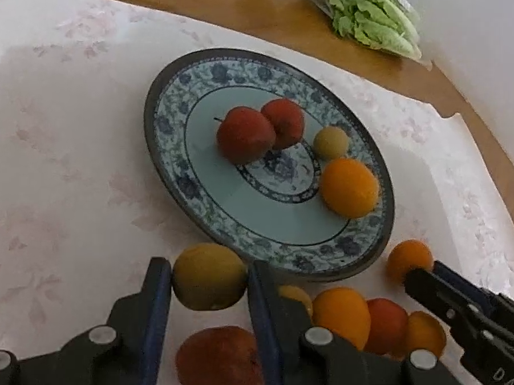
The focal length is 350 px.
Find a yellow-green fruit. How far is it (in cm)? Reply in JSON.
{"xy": [209, 274], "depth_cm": 10.9}
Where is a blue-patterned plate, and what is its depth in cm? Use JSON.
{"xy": [266, 210], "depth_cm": 19.2}
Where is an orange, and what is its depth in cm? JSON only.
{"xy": [348, 187], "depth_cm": 19.4}
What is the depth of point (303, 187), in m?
0.212
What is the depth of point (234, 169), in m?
0.201
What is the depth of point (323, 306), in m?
0.148
